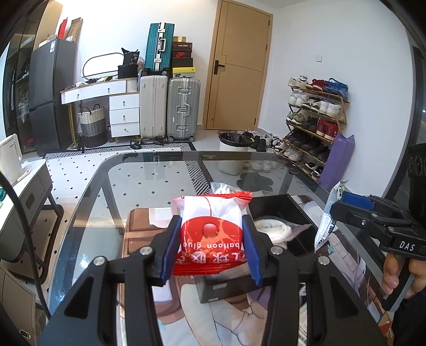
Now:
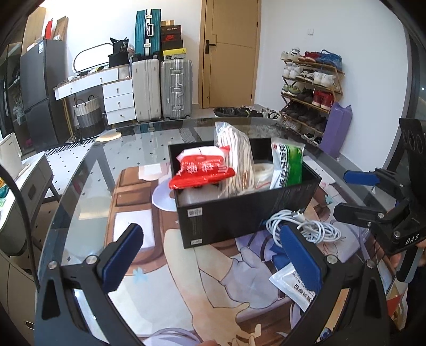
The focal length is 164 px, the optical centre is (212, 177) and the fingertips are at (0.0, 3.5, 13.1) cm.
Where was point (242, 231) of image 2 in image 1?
[252, 287]
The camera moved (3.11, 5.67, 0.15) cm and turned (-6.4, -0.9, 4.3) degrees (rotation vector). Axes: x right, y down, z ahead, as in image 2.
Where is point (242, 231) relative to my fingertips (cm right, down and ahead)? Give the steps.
Same point in image 1: (252, 287)
Lens distortion: too large to triangulate
Depth by eye ≈ 18.3 cm
Right of the camera ≈ 3.6 cm
Down from the camera ≈ 6.4 cm
Offset = (right, down, depth) - fingertips = (3.6, 6.4, 18.3) - (0.0, 3.5, 13.1) = (3.6, 2.9, 5.2) cm
Between the fingers? no
